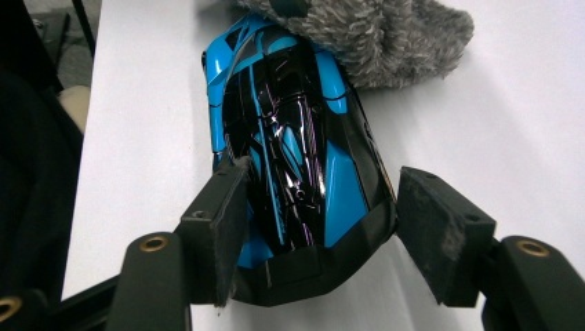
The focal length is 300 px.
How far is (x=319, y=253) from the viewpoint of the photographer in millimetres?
77

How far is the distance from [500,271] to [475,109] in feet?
0.463

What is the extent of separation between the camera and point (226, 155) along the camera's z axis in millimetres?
101

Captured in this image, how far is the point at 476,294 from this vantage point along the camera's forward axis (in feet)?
0.230

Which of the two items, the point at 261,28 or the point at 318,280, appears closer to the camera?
the point at 318,280

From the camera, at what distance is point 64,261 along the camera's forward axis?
0.620 feet

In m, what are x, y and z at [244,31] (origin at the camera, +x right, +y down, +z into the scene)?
(-0.021, -0.059, 0.130)

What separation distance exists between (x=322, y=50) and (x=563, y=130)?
0.158m

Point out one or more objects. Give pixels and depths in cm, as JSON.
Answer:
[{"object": "toy car", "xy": [290, 138], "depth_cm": 9.1}]

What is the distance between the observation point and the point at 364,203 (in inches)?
3.35

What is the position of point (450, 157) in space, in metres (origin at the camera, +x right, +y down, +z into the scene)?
(0.083, -0.004, 0.157)

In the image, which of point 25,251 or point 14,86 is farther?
point 14,86

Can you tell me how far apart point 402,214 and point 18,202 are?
0.781ft

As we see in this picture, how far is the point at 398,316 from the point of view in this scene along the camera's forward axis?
0.120 metres

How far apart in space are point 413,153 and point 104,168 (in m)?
0.156

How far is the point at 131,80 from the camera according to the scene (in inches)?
6.81

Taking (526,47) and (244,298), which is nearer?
(244,298)

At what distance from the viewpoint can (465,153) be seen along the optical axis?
15.9cm
